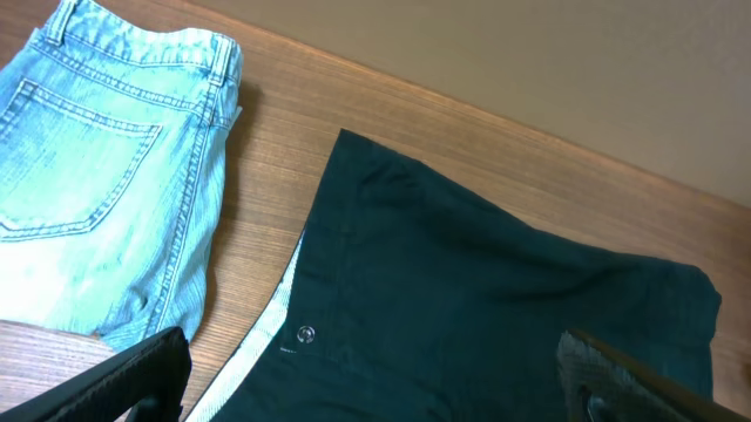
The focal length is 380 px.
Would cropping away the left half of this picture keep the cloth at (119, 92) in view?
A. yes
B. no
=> B
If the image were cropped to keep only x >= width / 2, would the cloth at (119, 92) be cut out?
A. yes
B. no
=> A
